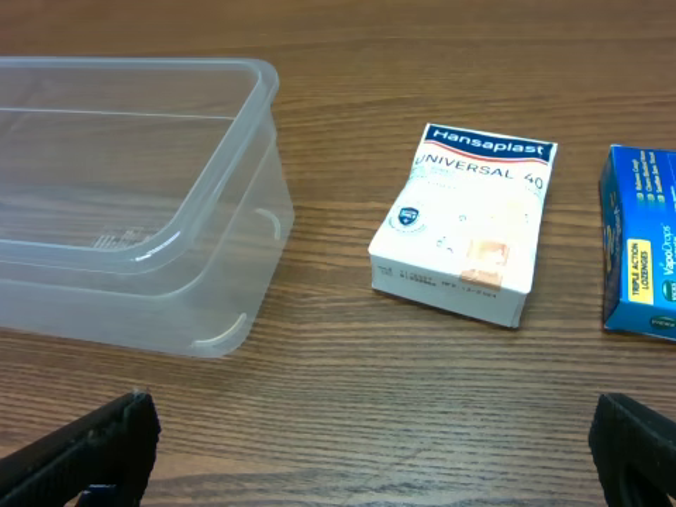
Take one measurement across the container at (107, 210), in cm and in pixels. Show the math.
True size: about 15.5 cm
Edge pixels: (107, 59), (107, 342)
Size in pixels = 342 - 59 = 283 px
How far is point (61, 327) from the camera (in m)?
0.239
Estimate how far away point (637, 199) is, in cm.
23.7
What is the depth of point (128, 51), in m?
0.479
